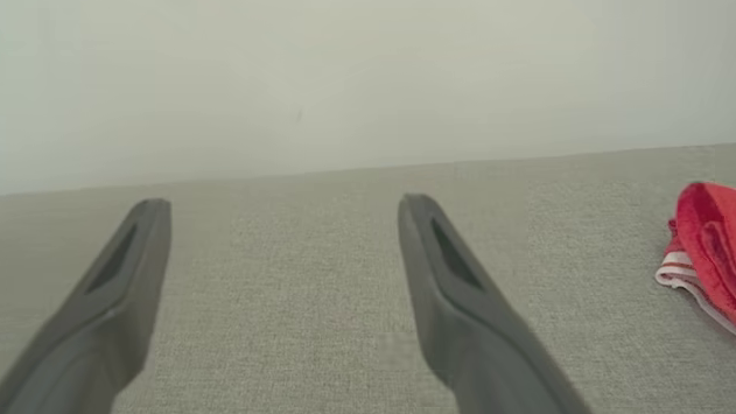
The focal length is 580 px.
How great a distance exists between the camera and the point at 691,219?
323mm

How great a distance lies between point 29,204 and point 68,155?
0.702 ft

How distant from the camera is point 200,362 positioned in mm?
294

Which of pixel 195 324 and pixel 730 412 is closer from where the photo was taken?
pixel 730 412

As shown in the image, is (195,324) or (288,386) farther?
(195,324)

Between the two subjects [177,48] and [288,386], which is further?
[177,48]

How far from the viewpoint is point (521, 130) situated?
2.070 ft

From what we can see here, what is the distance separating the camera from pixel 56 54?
611 mm

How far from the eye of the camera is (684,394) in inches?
10.39

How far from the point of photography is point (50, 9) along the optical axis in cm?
58.6

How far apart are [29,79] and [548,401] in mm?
714

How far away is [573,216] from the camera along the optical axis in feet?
1.290

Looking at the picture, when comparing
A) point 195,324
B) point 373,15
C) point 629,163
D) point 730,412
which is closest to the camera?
point 730,412

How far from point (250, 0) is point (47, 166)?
1.124ft

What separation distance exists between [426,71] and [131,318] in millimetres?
553

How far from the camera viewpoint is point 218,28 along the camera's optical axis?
590 mm

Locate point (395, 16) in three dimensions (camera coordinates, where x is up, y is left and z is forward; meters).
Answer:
(0.192, -0.028, 0.579)

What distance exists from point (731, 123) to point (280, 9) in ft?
1.555

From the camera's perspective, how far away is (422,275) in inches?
3.71

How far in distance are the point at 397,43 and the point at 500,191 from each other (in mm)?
232

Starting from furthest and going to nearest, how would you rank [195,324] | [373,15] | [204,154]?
[204,154] → [373,15] → [195,324]

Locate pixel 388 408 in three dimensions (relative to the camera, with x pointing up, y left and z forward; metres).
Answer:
(-0.092, -0.009, 0.264)

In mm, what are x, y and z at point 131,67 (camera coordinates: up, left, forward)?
(157, 264, 614)
